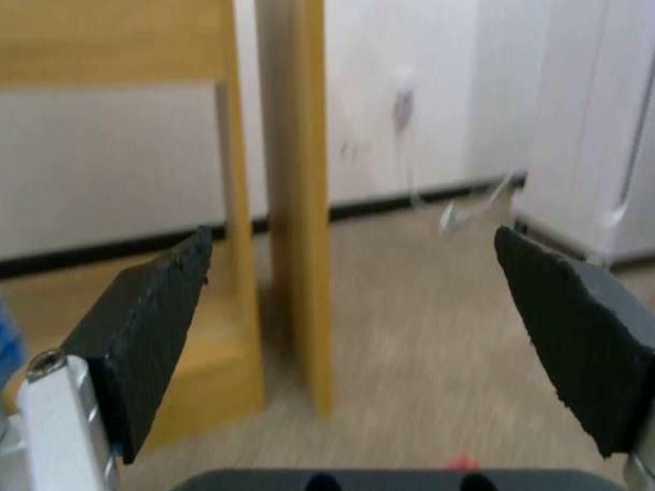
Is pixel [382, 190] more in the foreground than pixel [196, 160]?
Nope.
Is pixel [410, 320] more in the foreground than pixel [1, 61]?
Nope.
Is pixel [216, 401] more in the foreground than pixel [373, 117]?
Yep.
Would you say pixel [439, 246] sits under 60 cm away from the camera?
Nope.
